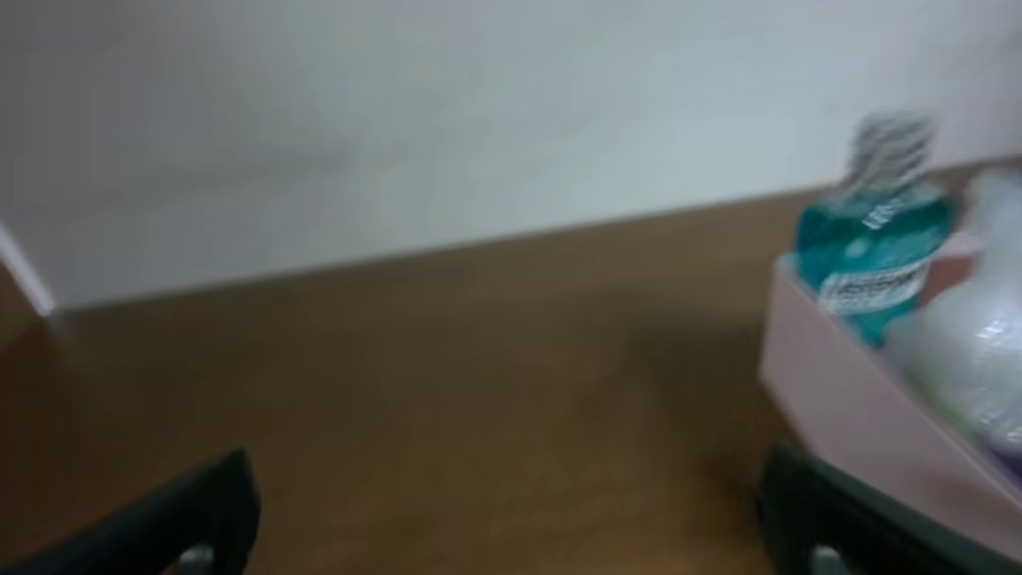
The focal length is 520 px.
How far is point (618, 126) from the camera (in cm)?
58.0
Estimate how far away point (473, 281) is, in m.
0.541
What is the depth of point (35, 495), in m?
0.361
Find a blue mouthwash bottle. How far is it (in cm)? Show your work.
Location: (874, 229)
Edges: (836, 189), (934, 253)
Size in the image = sqrt((934 - 836)^2 + (253 - 189)^2) = 117 px
Physical size ≈ 6.3 cm
Depth = focal length * physical size / size in the image = 520 * 6.3 / 117 = 28.0 cm
